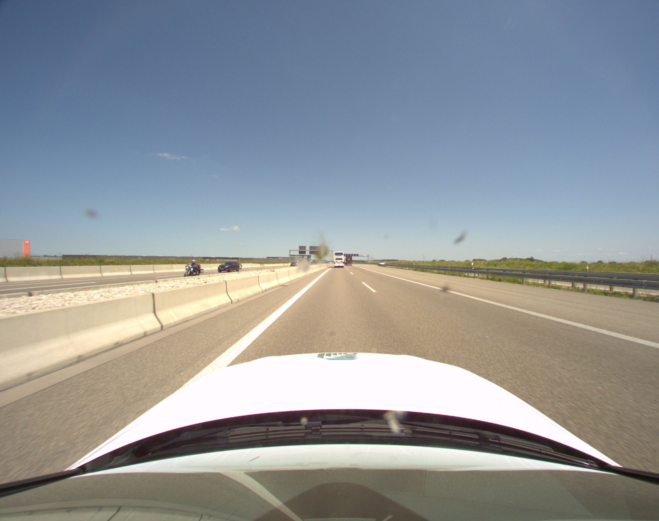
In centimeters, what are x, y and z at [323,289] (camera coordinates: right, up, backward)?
(-60, -165, -1369)

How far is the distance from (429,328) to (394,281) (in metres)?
12.9

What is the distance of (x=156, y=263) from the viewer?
124 feet

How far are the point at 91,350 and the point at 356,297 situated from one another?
8.14m

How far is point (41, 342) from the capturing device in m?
3.53

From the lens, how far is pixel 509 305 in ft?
26.6

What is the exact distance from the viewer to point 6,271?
18365 mm

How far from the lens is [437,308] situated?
302 inches

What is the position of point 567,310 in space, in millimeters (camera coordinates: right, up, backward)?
(6864, -1486, -7264)

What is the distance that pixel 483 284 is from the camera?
1505cm

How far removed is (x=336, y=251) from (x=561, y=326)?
55.8 meters

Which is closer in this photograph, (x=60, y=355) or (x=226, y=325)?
(x=60, y=355)

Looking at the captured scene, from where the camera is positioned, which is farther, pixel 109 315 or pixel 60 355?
pixel 109 315

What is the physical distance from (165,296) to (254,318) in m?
2.18

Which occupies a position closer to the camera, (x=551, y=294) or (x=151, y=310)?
(x=151, y=310)

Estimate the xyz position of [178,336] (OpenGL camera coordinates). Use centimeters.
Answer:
(-322, -158, -511)

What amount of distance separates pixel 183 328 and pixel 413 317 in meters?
5.67

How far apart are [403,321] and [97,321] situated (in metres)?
6.21

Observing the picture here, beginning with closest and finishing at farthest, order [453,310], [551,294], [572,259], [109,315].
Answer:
[109,315], [453,310], [551,294], [572,259]

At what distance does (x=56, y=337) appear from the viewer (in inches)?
146

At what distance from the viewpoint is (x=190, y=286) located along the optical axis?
26.3ft

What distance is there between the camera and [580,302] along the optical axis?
8.54 m

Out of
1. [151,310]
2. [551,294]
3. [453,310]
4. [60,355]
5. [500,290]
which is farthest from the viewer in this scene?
[500,290]
